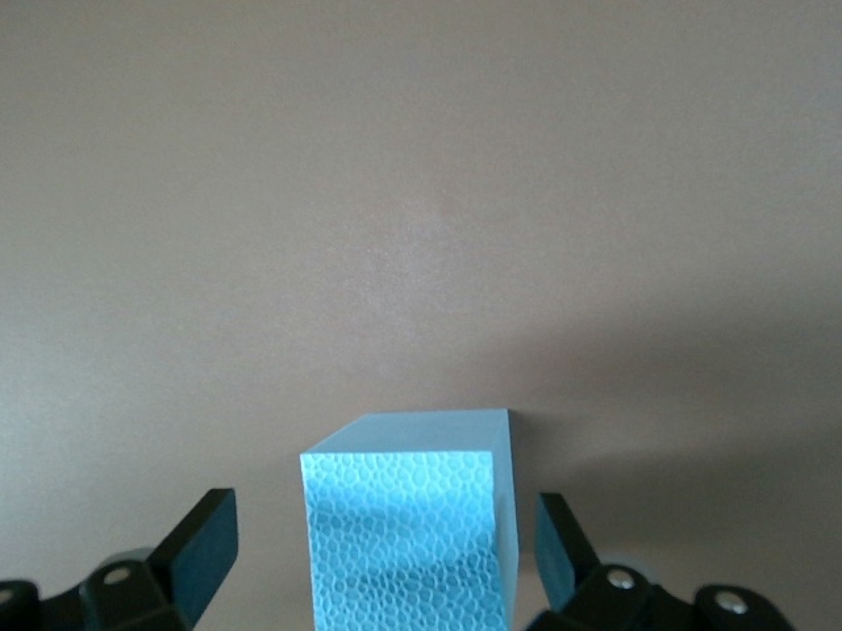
How far apart are the jaw tips and the blue block at (x=407, y=525)? Tell me briefly.
Roughly 1.6 centimetres.
